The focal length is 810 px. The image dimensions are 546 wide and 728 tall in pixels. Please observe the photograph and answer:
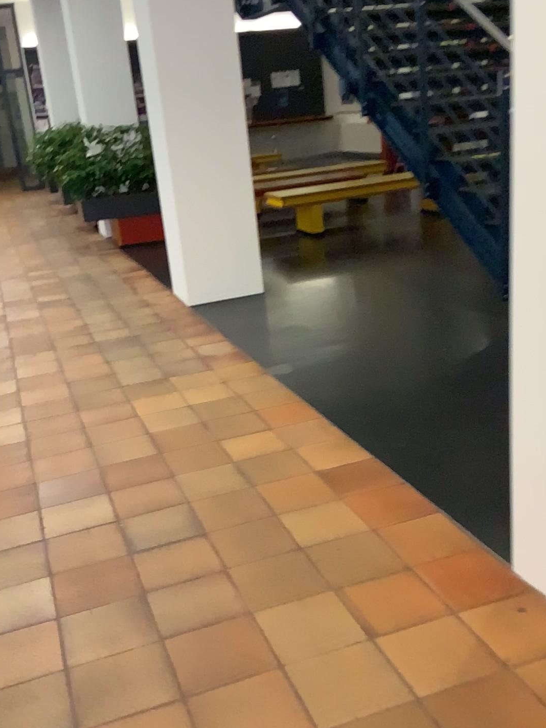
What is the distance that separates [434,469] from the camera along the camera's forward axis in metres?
2.99

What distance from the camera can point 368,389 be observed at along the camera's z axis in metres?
3.86

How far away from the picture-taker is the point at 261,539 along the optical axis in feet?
8.66

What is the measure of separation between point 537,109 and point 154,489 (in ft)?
6.36

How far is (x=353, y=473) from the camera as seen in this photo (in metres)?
3.04

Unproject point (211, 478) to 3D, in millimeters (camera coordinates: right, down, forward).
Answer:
(-236, 440, 3131)

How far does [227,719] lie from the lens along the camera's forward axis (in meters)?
1.87

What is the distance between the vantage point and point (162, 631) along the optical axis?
2.22m

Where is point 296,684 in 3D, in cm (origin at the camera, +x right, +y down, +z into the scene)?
(6, 78, 195)

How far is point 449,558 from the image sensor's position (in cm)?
243

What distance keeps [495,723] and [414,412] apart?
1.84 meters

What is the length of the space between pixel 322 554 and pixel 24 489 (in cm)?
132

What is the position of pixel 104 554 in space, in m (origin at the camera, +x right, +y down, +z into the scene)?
(-0.55, 0.62, 2.64)

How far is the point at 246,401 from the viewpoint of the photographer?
3.90m

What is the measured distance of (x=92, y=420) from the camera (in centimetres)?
384
